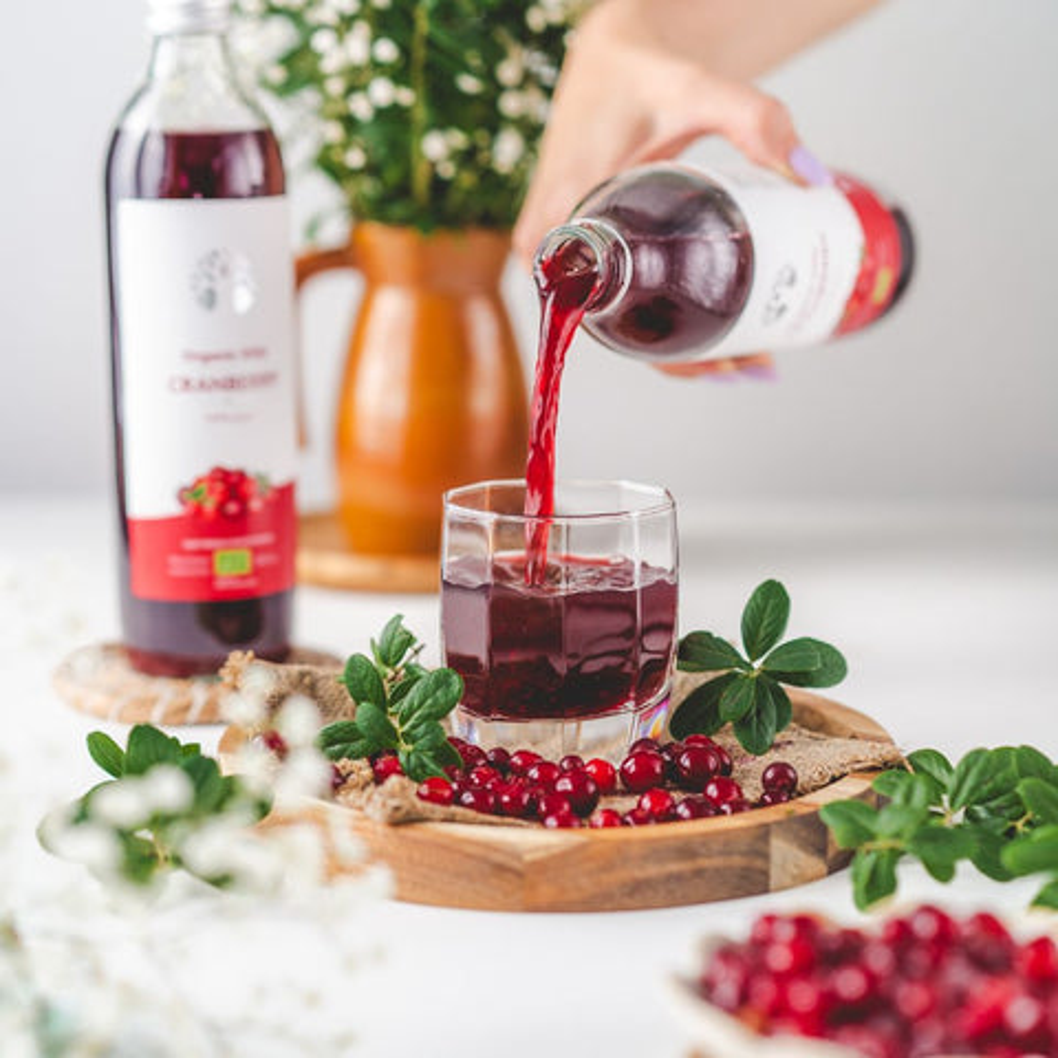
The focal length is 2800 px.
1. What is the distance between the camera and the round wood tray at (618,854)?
92.5 centimeters
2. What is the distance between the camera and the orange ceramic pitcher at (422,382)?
137.9 centimeters
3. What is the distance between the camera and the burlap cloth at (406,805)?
93.4 centimeters
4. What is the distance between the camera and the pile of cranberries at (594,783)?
97.5 centimeters
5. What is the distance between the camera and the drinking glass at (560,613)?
101.4 centimeters
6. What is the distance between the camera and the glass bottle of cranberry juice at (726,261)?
110.6 centimeters
